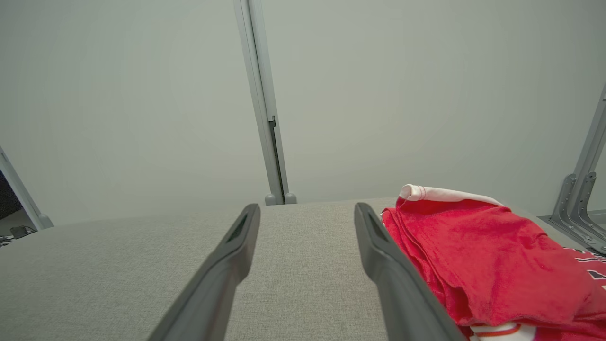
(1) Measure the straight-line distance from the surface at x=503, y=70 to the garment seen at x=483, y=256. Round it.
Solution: Best guess: 69 centimeters.
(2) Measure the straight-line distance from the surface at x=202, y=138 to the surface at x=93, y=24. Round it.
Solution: Best guess: 43 centimeters.
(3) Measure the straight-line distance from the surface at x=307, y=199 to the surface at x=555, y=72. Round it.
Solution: Best guess: 80 centimeters.
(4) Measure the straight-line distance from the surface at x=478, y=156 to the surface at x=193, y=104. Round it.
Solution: Best guess: 90 centimeters.
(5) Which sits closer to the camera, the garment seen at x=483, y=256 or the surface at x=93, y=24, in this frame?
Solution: The garment seen at x=483, y=256, by the look of it.
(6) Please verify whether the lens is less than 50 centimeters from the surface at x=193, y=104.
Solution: No.
